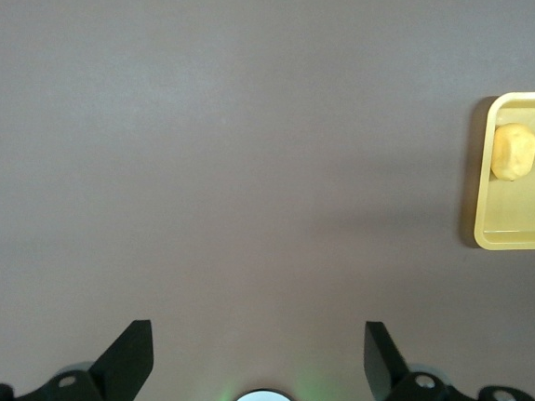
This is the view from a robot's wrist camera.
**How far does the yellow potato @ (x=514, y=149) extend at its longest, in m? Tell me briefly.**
From one end to the other, the yellow potato @ (x=514, y=149) is roughly 0.089 meters.

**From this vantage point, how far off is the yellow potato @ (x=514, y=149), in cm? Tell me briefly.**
Measured from the camera, the yellow potato @ (x=514, y=149) is 56.0 centimeters away.

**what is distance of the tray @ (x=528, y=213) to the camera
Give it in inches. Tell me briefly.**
Measured from the camera, the tray @ (x=528, y=213) is 24.3 inches away.

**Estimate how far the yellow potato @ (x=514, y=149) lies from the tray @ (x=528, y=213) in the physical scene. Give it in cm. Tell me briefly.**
As the crow flies, the tray @ (x=528, y=213) to the yellow potato @ (x=514, y=149) is 13.1 centimeters.

